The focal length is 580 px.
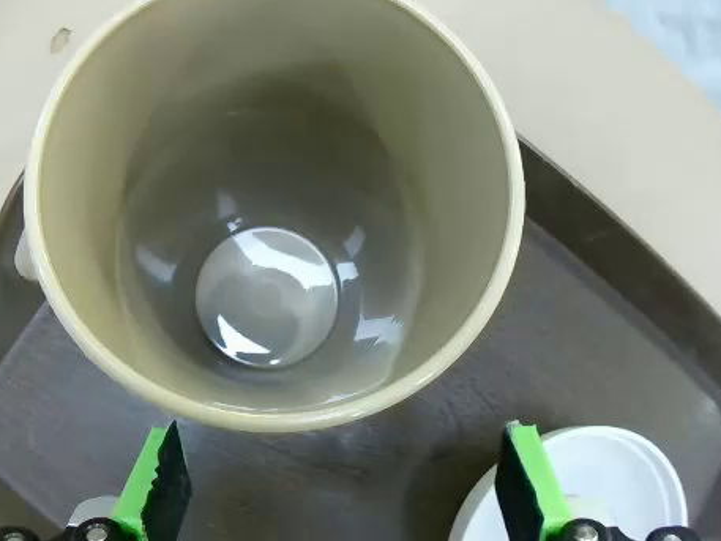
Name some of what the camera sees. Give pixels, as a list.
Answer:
- tumbler (272,186)
- white bowl (597,492)

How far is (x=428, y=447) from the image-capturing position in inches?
9.42

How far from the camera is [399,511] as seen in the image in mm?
234

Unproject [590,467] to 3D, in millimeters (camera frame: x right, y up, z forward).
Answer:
(97, -81, 218)

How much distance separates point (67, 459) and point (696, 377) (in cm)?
30.2

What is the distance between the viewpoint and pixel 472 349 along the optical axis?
0.248m

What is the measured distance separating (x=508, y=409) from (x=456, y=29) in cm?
18.8

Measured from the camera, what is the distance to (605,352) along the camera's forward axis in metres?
0.252

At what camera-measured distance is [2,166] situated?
9.83 inches

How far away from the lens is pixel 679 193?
0.270 metres

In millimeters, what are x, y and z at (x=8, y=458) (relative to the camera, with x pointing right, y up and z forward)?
(-158, -85, 217)

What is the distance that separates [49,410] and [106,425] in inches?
1.17

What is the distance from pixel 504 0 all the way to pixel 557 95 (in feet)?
0.199

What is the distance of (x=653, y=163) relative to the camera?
0.891ft

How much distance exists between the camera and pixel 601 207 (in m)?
0.246
